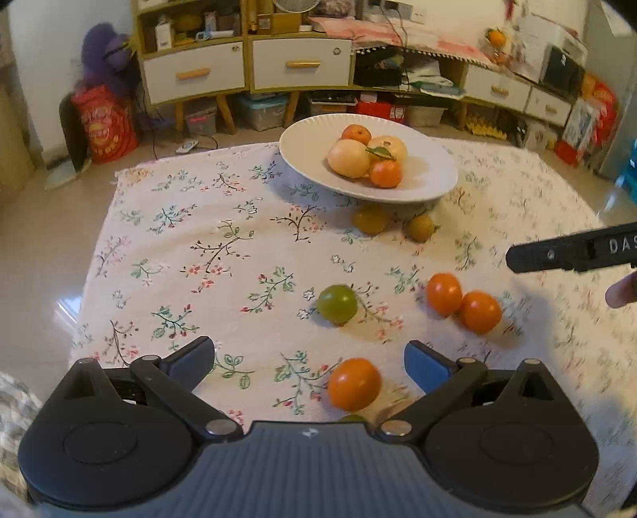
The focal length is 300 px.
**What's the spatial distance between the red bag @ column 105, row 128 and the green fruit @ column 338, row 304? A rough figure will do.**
123 centimeters

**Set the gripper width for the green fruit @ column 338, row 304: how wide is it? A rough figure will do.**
3 centimeters

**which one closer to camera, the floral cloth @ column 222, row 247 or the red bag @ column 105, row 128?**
the floral cloth

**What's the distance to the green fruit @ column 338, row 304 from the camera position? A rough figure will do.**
21 centimeters

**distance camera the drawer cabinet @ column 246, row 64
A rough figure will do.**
84 centimeters

